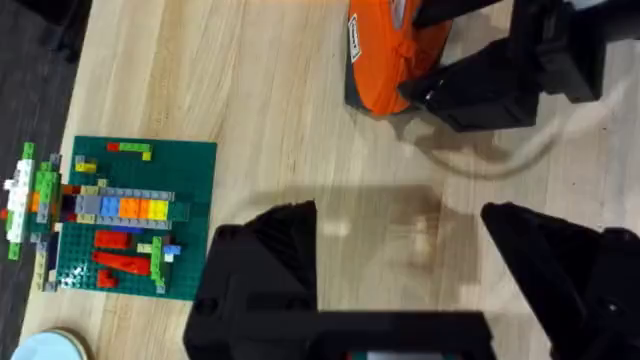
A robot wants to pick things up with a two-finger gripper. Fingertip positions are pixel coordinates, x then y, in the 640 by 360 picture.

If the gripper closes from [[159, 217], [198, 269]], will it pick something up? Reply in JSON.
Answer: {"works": true}

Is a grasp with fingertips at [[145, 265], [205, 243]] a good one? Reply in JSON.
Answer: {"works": true}

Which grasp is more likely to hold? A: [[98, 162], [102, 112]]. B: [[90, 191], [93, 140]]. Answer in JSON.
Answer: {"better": "B", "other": "finger_hits_object"}

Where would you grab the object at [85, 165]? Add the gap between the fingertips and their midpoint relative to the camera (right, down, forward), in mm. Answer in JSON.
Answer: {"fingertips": [[90, 183], [99, 148]], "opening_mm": 37, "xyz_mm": [-235, -19, 385]}

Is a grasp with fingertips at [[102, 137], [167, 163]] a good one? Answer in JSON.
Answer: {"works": true}

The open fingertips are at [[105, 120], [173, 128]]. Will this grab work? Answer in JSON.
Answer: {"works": false, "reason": "misses"}

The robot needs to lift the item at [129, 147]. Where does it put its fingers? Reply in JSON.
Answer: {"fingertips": [[130, 163], [136, 135]]}

